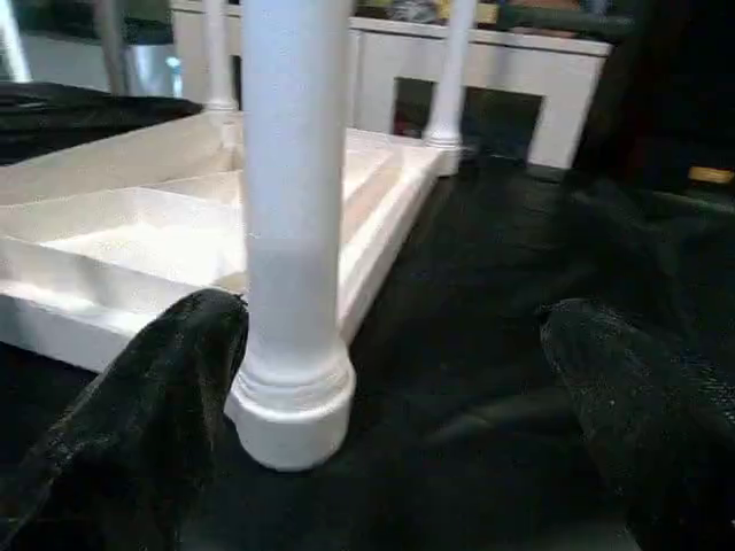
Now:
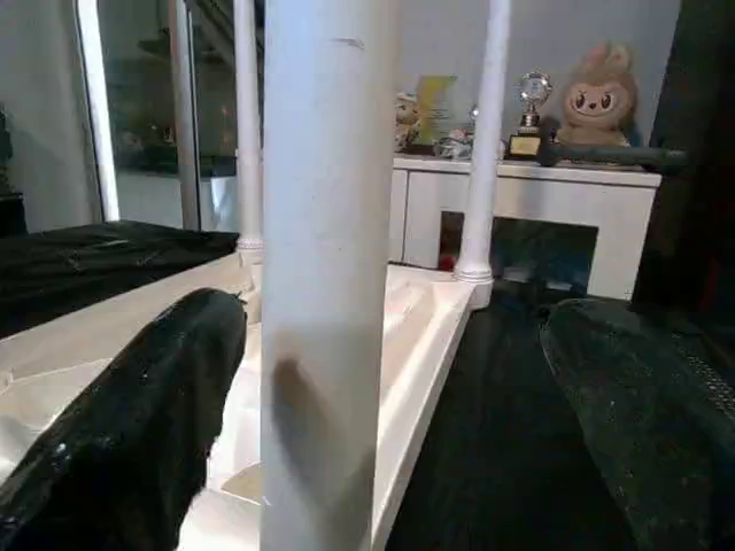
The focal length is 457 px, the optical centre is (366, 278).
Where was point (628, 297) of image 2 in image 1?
[566, 167]
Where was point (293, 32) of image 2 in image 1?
out of view
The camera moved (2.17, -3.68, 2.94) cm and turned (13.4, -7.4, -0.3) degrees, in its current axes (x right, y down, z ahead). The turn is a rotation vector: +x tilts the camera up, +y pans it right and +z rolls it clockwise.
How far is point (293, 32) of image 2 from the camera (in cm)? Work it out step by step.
In image 1: out of view, so can't triangulate
Depth by eye ≈ 10.5 cm
